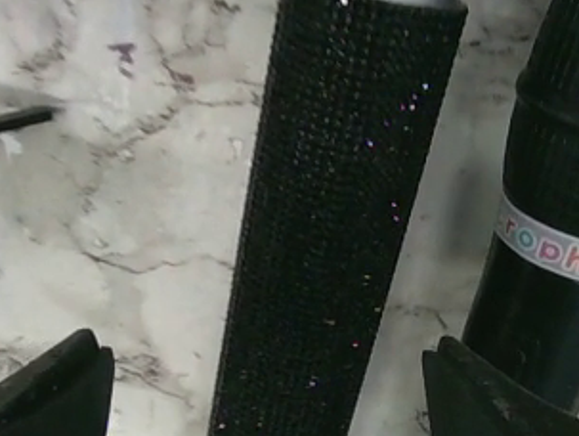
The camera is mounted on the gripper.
is the spot at 392,343 further away than 39 cm from cam
no

i need the depth for the spot at 260,429
(Unit: centimeters) Digits only.
18.7

Distance between the spot at 486,180 and the spot at 203,396 please
(Unit: centimeters) Digits only.
11.2

Which is farther away in this picture, the spot at 203,396 or the spot at 486,180?
spot at 203,396

depth from camera for the spot at 369,182
(Unit: centimeters) Digits only.
15.7

Quick one: the spot at 392,60 or the spot at 127,50, which is farther out from the camera?
spot at 127,50

